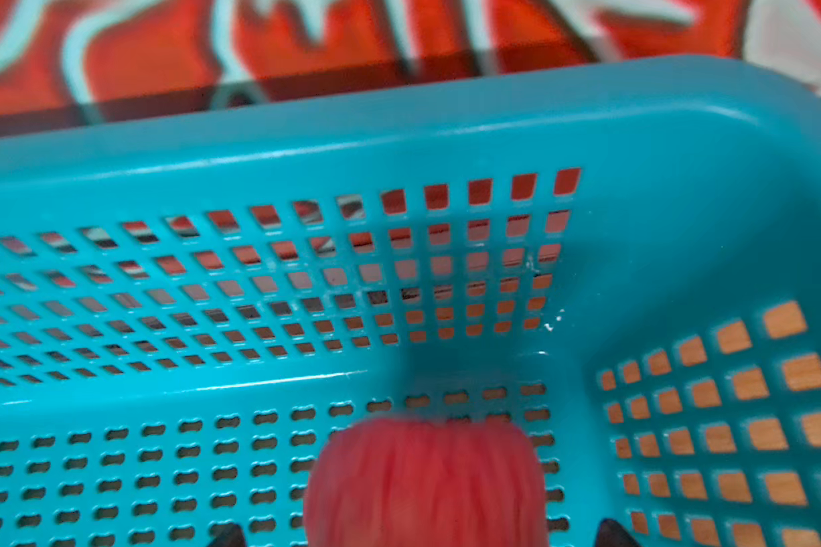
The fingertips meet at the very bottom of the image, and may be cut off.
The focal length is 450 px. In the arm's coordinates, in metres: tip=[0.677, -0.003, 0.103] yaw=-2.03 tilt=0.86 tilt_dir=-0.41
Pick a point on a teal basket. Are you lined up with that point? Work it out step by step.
Teal basket: pixel (626, 259)
Going straight down, the gripper lands at: (427, 544)
Error right in the image ≈ 0.059 m
Error up in the image ≈ 0.070 m
Image right, in the arm's axes = (cos(yaw), sin(yaw)) = (cos(-2.03), sin(-2.03)) = (-0.443, -0.896)
Image up, in the arm's axes = (-sin(yaw), cos(yaw)) = (0.896, -0.443)
Move = error right * image right + error up * image up = 0.059 * (-0.443, -0.896) + 0.070 * (0.896, -0.443) = (0.037, -0.084) m
Goal = tip + move = (0.677, -0.003) + (0.037, -0.084) = (0.714, -0.087) m
Distance to move = sqrt(0.037^2 + (-0.084)^2) = 0.092 m
Lined up (within 0.02 m)? 0.092 >= 0.02, so no
